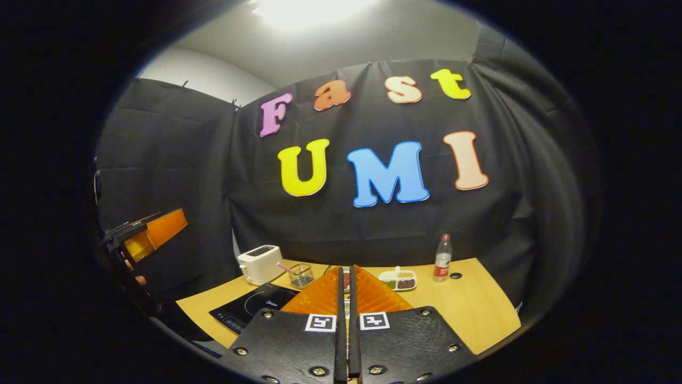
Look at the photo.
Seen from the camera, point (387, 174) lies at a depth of 0.754 m.
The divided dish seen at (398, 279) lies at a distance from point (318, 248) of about 0.469 m.
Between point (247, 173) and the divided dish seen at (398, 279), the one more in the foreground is the divided dish seen at (398, 279).
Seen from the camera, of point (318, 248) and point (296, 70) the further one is point (296, 70).
